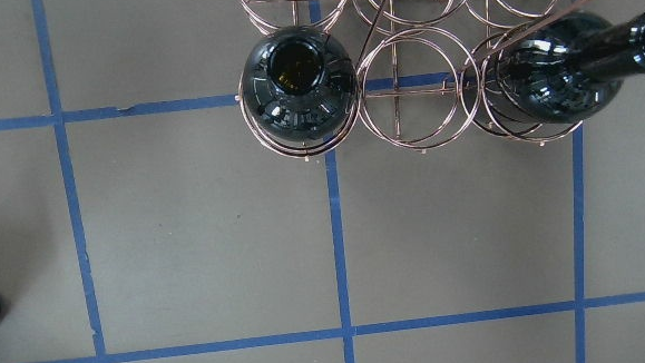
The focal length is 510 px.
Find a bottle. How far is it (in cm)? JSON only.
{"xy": [299, 80], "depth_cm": 22.6}
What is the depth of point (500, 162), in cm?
49.7
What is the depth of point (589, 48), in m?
0.280
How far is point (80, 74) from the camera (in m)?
0.464
